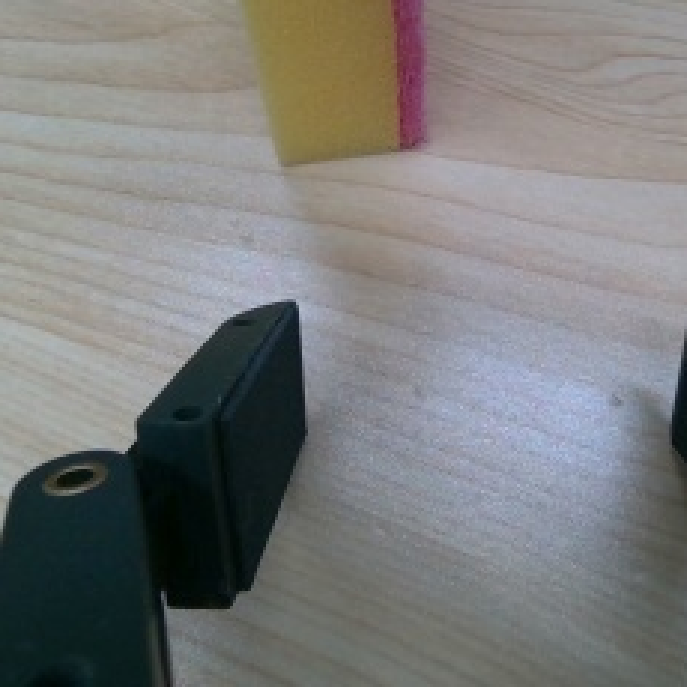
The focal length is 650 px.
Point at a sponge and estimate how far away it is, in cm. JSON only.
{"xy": [333, 61], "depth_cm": 11.4}
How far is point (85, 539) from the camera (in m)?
0.055
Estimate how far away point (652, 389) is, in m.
0.112
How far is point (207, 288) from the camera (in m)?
0.121
